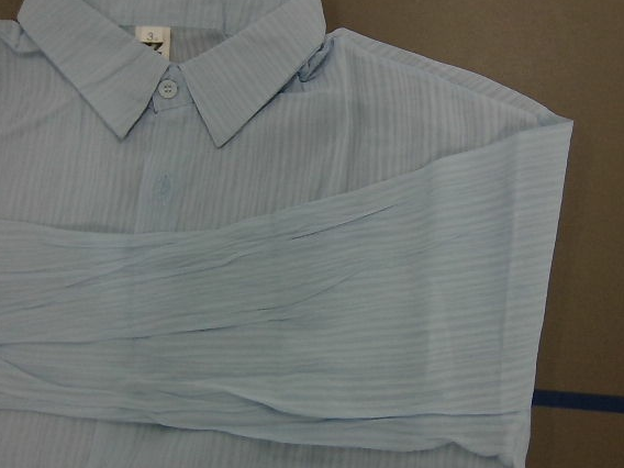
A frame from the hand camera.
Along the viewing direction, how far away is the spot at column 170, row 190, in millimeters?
338 mm.

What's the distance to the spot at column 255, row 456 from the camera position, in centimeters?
30.4 cm.

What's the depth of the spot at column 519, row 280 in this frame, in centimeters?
30.0 cm.

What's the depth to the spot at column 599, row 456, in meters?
0.293 m.

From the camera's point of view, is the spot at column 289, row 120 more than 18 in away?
No.

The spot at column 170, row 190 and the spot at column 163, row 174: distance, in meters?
0.012 m.

